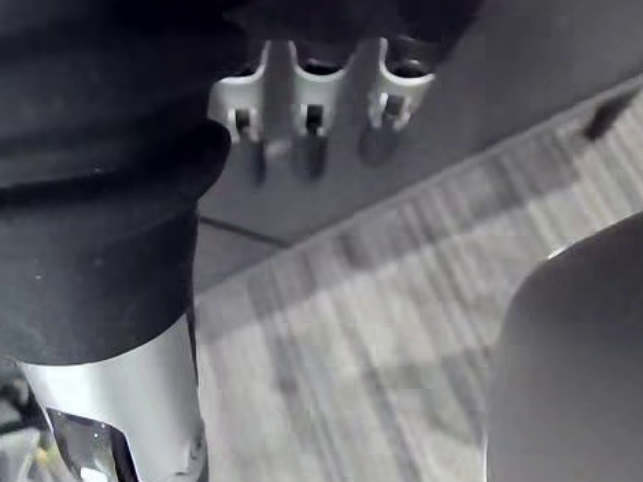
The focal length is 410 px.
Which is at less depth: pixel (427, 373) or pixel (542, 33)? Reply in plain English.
The nearer one is pixel (542, 33).

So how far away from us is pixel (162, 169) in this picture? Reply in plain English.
0.061 meters or so.

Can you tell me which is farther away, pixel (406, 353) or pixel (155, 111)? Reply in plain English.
Pixel (406, 353) is further.

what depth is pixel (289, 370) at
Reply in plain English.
About 0.674 meters from the camera.

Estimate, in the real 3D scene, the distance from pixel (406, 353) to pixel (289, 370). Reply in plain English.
Estimated: 0.197 meters.

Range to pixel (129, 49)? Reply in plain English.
Estimated at 0.045 meters.

